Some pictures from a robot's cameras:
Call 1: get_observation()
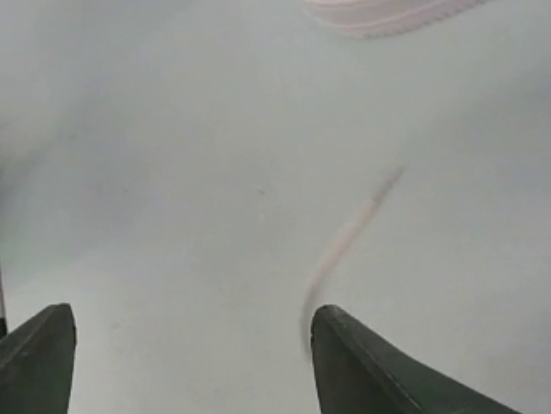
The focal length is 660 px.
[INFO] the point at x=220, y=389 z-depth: 345 millimeters
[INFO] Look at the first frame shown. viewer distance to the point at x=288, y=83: 364 millimeters
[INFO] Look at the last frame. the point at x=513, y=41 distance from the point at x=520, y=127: 40 millimeters
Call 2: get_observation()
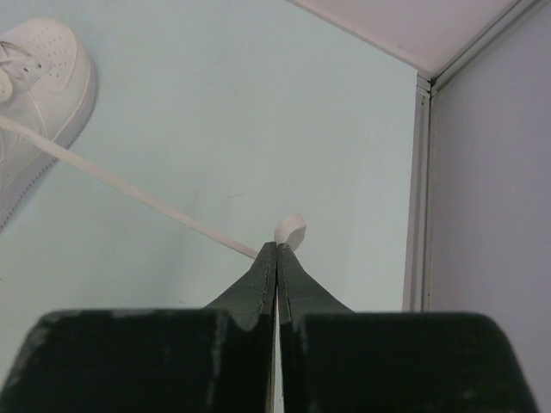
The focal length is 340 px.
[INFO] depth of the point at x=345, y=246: 446 millimeters
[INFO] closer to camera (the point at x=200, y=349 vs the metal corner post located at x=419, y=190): The point at x=200, y=349
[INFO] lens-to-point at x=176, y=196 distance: 391 millimeters
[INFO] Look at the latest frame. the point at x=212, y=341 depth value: 33 millimeters
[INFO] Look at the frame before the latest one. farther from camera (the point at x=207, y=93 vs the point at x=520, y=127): The point at x=207, y=93
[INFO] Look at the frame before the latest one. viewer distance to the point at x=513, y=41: 310 millimeters
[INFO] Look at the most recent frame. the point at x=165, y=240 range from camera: 370 millimeters
